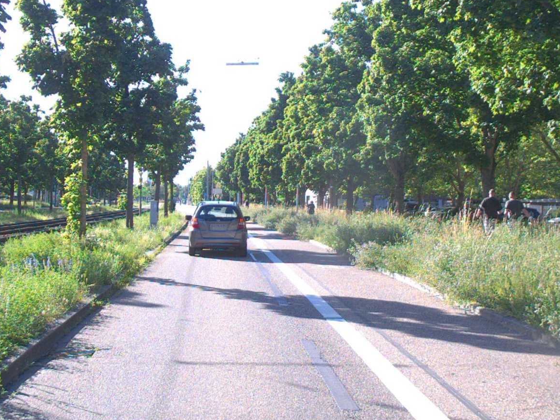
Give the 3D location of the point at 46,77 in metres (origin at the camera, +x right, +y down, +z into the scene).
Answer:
(-5.14, -2.79, 16.87)

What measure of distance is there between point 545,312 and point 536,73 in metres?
11.9

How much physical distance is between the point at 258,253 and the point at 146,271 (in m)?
7.01

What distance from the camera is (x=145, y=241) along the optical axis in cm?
2330

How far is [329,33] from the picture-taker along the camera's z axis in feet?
136

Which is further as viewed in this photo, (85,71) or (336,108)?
(336,108)

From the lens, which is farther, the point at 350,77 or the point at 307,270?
the point at 350,77

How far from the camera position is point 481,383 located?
6.87m

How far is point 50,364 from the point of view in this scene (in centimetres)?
745

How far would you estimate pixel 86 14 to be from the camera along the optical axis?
52.1 ft

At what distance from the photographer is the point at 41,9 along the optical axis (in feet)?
51.7

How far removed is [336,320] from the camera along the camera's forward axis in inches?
408

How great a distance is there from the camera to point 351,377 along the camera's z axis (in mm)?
6988

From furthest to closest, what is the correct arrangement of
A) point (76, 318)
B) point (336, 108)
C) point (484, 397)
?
point (336, 108)
point (76, 318)
point (484, 397)

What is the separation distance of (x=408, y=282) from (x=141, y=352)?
8.39 meters

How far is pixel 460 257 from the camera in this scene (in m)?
12.7

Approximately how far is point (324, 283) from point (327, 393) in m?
8.44

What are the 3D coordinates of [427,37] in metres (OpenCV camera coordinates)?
(5.77, -6.45, 30.72)

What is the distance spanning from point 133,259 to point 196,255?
4.44 meters

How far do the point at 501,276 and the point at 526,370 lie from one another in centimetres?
382

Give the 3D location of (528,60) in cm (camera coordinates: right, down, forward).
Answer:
(630, -362, 1997)

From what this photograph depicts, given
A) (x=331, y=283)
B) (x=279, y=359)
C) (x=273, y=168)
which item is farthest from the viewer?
(x=273, y=168)

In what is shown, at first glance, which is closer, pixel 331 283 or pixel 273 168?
pixel 331 283
